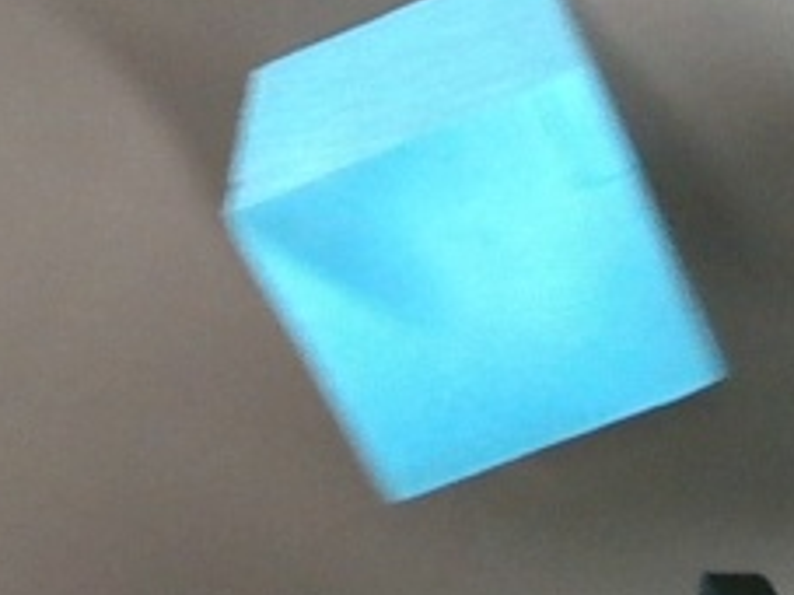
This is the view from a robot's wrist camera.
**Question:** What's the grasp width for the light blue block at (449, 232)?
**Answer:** 5.9 cm

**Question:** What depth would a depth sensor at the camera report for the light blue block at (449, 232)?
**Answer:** 20.7 cm

